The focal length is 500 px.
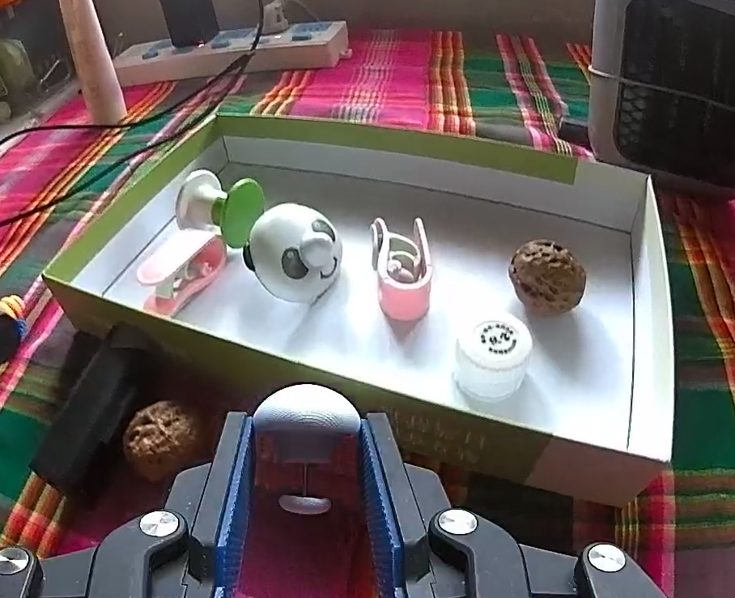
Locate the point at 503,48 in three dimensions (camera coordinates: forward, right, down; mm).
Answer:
(437, 142, -246)

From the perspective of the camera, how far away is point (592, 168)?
0.215 m

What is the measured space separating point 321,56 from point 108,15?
380 mm

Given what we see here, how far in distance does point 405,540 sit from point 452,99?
34.0 centimetres

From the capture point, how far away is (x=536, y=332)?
0.192m

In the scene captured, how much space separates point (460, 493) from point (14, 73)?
0.609 m

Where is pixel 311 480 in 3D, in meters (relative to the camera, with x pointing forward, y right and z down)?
(0.121, -0.014, 0.047)

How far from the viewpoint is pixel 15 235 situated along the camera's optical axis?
0.886 ft

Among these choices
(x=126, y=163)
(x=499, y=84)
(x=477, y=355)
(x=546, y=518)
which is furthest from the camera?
(x=499, y=84)

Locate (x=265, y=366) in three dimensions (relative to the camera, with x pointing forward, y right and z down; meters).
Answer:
(0.153, -0.032, 0.021)

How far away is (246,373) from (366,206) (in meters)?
0.124

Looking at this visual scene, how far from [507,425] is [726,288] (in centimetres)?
16.7

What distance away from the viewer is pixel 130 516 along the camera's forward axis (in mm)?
146

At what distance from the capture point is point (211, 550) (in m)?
0.070

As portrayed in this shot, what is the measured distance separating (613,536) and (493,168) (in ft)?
0.570

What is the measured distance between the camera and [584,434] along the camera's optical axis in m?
0.160

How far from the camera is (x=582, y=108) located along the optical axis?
1.113ft

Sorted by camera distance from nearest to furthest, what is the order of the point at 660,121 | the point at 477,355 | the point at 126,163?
the point at 477,355, the point at 660,121, the point at 126,163

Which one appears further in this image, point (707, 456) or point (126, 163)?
point (126, 163)

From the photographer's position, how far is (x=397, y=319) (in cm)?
20.1

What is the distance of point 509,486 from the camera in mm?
150

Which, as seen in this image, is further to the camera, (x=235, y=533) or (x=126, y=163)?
(x=126, y=163)

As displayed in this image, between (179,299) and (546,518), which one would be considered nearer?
(546,518)
